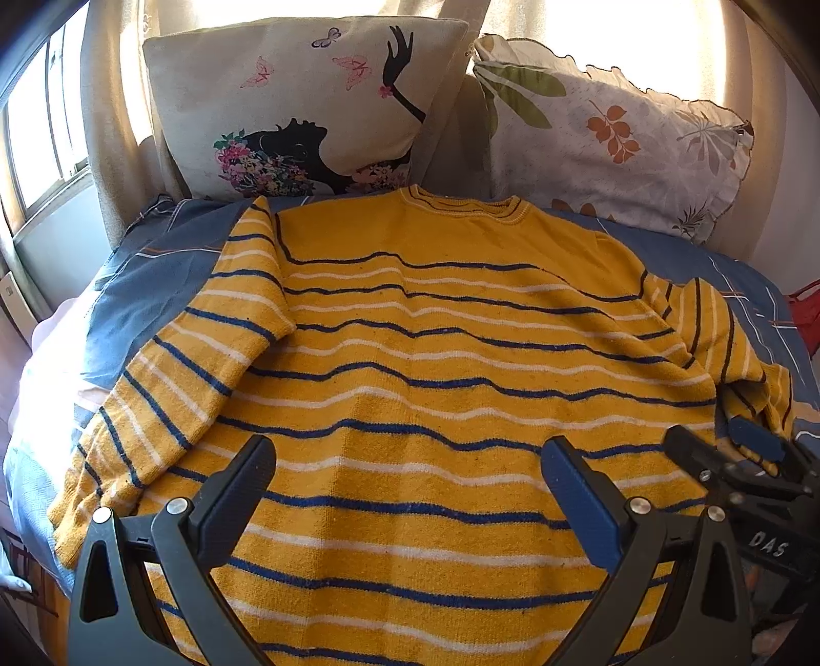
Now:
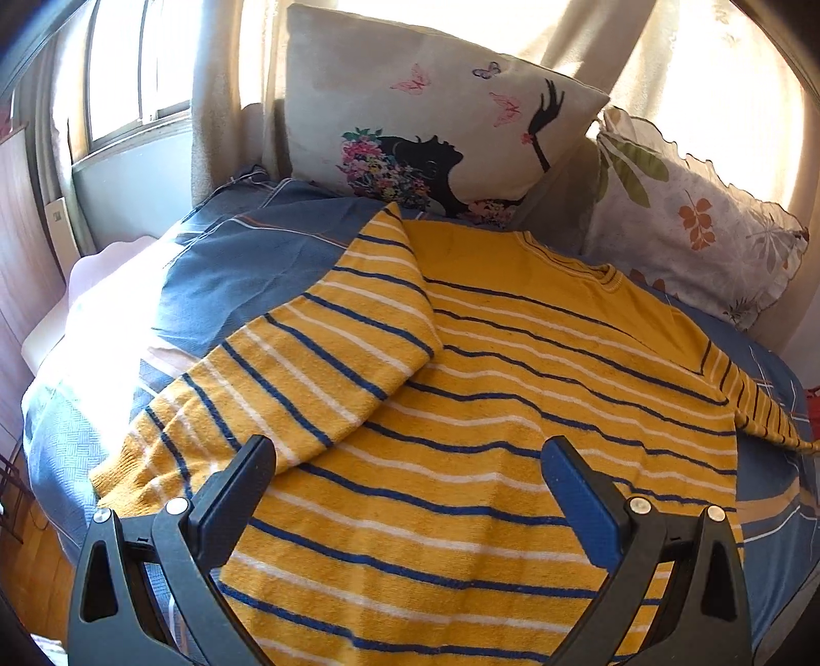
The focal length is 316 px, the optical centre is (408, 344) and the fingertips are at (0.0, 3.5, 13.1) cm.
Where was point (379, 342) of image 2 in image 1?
[226, 338]
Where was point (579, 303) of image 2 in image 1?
[469, 244]
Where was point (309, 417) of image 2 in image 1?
[177, 423]
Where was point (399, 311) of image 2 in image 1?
[247, 302]
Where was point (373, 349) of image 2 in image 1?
[220, 346]
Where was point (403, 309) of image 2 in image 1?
[250, 299]
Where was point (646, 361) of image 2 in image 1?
[557, 294]
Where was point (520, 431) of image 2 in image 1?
[371, 403]
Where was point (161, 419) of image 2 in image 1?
[86, 451]
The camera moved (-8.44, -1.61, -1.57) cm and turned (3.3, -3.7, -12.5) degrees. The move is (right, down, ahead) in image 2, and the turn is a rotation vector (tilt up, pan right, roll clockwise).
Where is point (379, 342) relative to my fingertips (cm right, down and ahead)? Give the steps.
Same point in image 1: (226, 338)
Lens distortion: too large to triangulate
Estimated depth ≈ 20.6 cm
Right of the camera = (x - centre x) · depth / focal length = (379 - 408) · 20.6 / 316 = -1.9 cm
Down from the camera = (y - centre y) · depth / focal length = (342 - 344) · 20.6 / 316 = -0.1 cm
From the fingertips = (right, down, depth) - fingertips = (-1.9, -0.1, 20.6) - (0.0, 3.5, 13.1) = (-1.9, -3.6, 7.5) cm
If I closed now, would that point be between the fingertips? no
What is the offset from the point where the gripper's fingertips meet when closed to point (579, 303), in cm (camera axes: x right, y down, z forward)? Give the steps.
Same point in image 1: (469, 244)
Lens distortion: too large to triangulate
Estimated depth ≈ 30.0 cm
Right of the camera ≈ 18.3 cm
Down from the camera ≈ -4.4 cm
From the fingertips = (right, down, depth) - fingertips = (18.3, -4.4, 30.0) - (0.0, 3.5, 13.1) = (18.3, -7.9, 16.9) cm
If I closed now, would that point be between the fingertips? no
